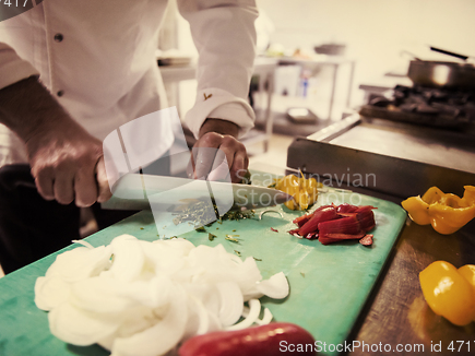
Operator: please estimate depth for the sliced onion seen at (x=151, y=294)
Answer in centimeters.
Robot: 34.0 centimeters or so.
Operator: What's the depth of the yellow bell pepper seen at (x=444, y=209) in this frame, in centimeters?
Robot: I'd say 48.2 centimeters.
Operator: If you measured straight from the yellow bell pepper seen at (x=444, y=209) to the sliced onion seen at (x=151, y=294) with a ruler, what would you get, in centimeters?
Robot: My estimate is 37.0 centimeters.
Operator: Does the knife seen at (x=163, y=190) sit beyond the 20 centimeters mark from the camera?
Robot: yes
